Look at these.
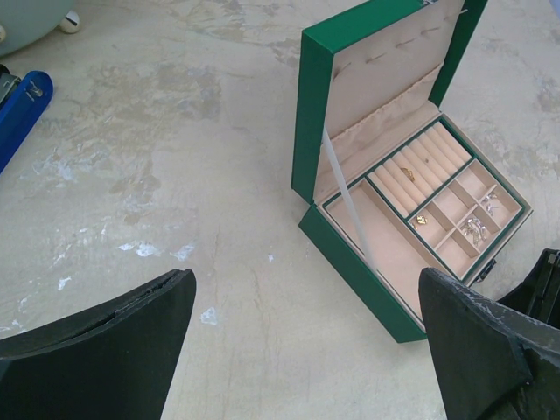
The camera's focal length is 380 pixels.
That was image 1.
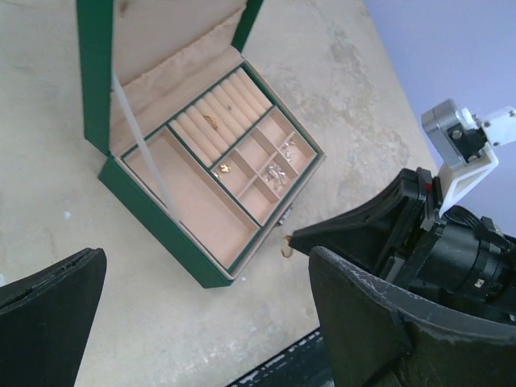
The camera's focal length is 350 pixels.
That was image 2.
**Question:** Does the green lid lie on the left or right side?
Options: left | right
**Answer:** left

